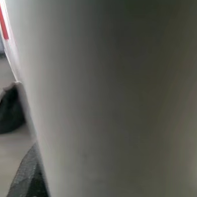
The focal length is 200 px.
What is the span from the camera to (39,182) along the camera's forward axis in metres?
0.065

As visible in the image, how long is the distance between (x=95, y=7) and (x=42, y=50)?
1.7cm

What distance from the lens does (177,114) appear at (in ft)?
0.181

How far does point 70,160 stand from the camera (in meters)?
0.062

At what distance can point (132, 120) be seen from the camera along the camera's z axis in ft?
0.180

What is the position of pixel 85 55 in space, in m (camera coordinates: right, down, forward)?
(-0.003, -0.011, 0.050)

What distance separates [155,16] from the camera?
0.046m

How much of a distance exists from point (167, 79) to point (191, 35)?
0.038 feet

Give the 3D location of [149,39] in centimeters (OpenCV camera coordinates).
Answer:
(1.2, -1.4, 4.8)

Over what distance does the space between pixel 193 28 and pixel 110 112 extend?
2.8cm

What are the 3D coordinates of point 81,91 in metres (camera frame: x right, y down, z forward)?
(-0.004, -0.002, 0.053)

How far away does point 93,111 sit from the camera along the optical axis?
0.179 feet

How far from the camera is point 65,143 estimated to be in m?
0.061

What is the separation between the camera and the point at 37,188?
6.3cm

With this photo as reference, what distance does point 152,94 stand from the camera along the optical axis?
0.171 ft

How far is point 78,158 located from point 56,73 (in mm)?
25
